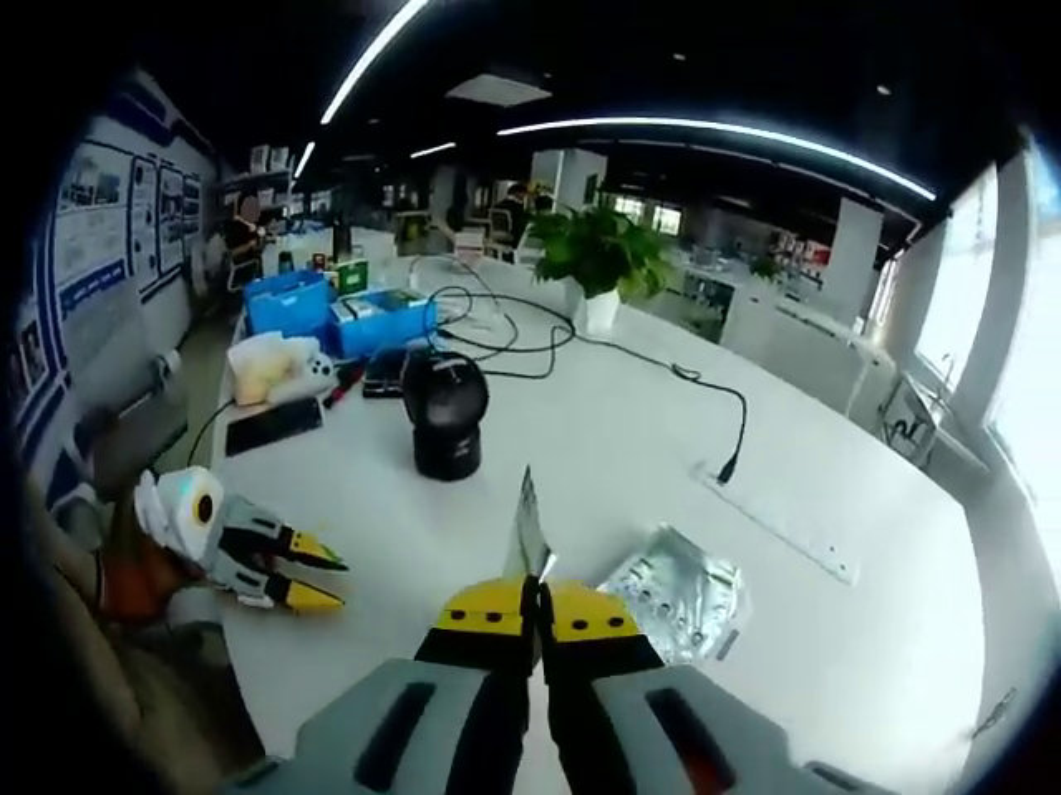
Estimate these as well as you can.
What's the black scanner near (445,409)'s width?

8.2 cm

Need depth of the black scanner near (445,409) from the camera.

34.6 cm

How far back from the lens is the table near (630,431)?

51.7 cm

